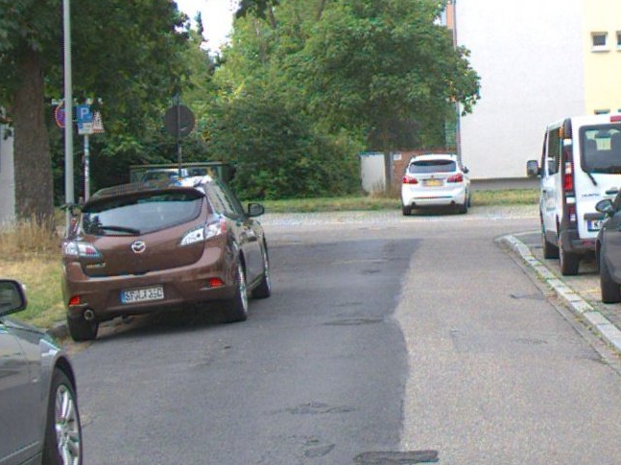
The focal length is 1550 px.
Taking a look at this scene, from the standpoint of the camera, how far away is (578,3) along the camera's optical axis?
5682 centimetres

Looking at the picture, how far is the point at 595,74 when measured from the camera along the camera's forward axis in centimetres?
5685

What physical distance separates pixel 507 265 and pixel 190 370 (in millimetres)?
10531

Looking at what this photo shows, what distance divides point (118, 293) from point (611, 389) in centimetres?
594

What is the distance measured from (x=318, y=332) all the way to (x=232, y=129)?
41.9 metres

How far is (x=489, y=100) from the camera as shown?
2264 inches

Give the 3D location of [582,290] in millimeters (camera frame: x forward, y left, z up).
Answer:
(17747, -3129, -639)

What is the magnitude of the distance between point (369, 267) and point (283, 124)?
110ft

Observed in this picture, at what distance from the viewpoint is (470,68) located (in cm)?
5748

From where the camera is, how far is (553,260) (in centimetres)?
2262

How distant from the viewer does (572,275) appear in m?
19.9

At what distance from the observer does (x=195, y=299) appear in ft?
49.5

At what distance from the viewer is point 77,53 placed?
26.1 metres

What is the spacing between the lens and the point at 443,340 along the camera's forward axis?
12899 mm

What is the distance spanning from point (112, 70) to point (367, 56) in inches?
819

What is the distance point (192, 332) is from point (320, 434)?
6.10 meters

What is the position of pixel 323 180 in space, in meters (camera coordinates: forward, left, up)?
(56.38, -0.50, 1.81)

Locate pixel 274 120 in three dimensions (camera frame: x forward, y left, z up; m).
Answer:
(56.05, 1.30, 3.85)
